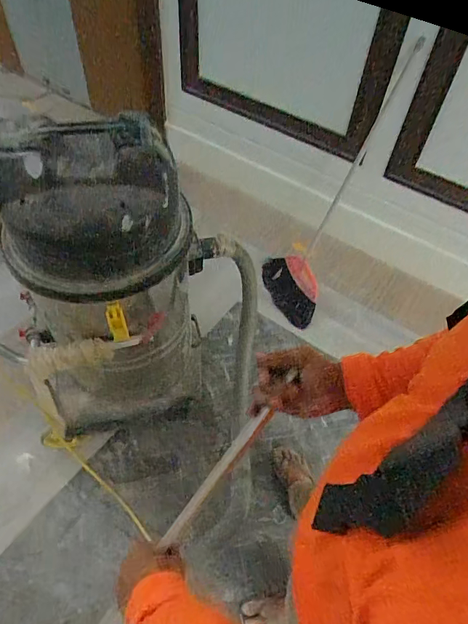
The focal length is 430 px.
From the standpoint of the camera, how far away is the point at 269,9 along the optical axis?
710 millimetres

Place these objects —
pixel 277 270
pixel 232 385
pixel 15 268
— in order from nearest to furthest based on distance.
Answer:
pixel 15 268, pixel 232 385, pixel 277 270

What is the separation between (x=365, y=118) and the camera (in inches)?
62.76

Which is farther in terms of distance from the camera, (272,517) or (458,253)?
(458,253)

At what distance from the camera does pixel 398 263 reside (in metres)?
1.924

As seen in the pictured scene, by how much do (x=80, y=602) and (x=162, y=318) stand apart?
81.8 cm

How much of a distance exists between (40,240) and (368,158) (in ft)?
4.185

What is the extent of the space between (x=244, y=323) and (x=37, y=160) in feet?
3.484

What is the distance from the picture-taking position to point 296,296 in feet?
6.095

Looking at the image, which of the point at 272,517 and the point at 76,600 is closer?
the point at 76,600

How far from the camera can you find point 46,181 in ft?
2.741

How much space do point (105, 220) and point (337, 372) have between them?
58.3 cm

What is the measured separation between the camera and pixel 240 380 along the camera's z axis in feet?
5.449

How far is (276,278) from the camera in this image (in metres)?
1.831

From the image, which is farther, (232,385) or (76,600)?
(232,385)

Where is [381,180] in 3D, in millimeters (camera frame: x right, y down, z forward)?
(595, -528, 1750)

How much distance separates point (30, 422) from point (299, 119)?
4.688 ft

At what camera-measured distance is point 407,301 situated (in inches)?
76.69

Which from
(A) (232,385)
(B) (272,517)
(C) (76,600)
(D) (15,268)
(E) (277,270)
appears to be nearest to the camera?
(D) (15,268)

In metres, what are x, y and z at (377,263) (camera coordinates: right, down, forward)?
(0.632, -0.213, 1.915)

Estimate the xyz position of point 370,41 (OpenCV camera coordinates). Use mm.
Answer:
(435, -857, 1380)

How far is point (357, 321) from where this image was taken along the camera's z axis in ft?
6.367

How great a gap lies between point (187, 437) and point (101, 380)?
376 millimetres
